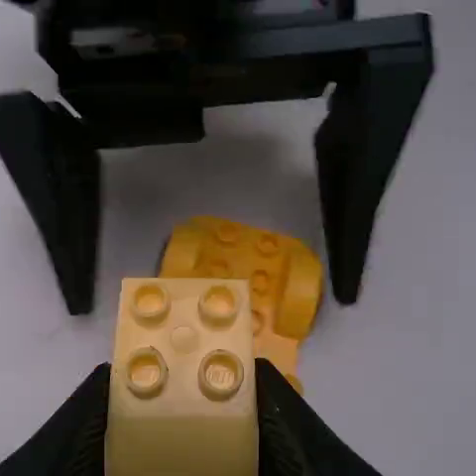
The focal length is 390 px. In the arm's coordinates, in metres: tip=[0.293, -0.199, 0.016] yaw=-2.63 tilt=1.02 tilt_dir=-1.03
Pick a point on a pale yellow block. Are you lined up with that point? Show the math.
Pale yellow block: at (182, 436)
Spot straight below the gripper: (184, 382)
Error right in the image: about 0.001 m
Error up in the image: about -0.013 m
Image right, in the arm's axes = (cos(yaw), sin(yaw)) = (cos(-2.63), sin(-2.63)) = (-0.872, -0.490)
Image up, in the arm's axes = (-sin(yaw), cos(yaw)) = (0.490, -0.872)
Move = error right * image right + error up * image up = 0.001 * (-0.872, -0.490) + (-0.013) * (0.490, -0.872) = (-0.007, 0.011) m
Goal = tip + move = (0.293, -0.199) + (-0.007, 0.011) = (0.286, -0.188) m
Length of the move = sqrt((-0.007)^2 + 0.011^2) = 0.013 m
Lined up (within 0.02 m)? 0.013 < 0.02, so yes
